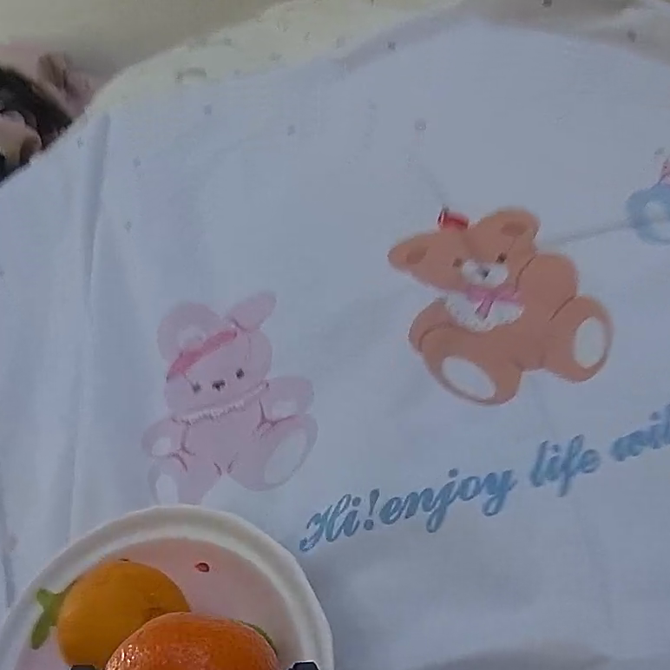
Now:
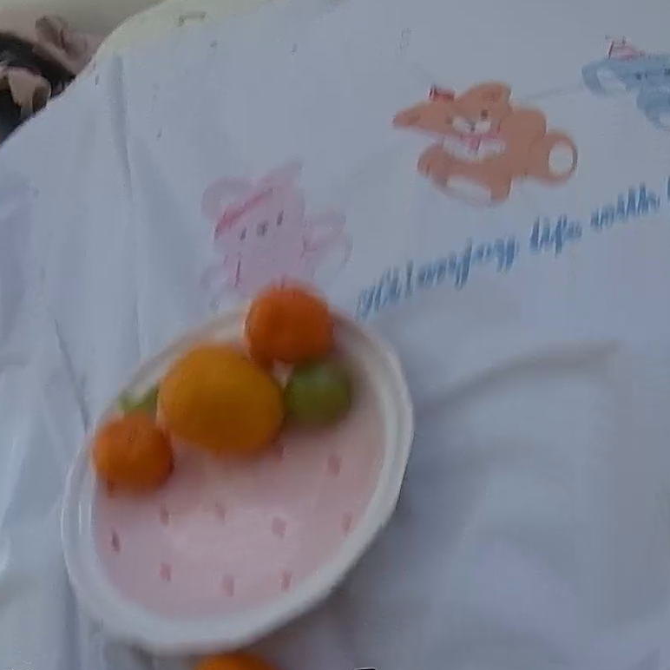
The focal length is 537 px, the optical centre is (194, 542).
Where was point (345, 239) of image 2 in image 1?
[309, 424]
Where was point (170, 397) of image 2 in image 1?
[78, 634]
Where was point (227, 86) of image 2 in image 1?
[212, 172]
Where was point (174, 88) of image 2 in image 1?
[156, 165]
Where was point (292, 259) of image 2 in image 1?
[245, 439]
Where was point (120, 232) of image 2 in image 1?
[71, 352]
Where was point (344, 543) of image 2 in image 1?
out of view
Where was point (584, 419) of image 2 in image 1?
out of view
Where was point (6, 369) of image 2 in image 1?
out of view
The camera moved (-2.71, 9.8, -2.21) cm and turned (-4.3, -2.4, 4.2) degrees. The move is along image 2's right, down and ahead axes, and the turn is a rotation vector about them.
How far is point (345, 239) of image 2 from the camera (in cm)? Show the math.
In image 1: (309, 424)
Lens distortion: too large to triangulate
Estimated depth ≈ 27.3 cm
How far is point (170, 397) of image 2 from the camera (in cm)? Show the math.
In image 1: (78, 634)
Lens distortion: small
Without the rotation = (78, 634) rotated by (4.3, 2.4, -4.2) degrees = (108, 600)
Parallax in y = 600 − 397 = 203 px
Pixels from centre = 600 − 542 = 58 px
Depth = (focal length × move down − pixels from centre × move ahead) ÷ parallax = (537 × 9.8 − 58 × (-2.21)) ÷ 203 = (5262.6 − (-128.18)) ÷ 203 = 5390.78 ÷ 203 = 26.6 cm
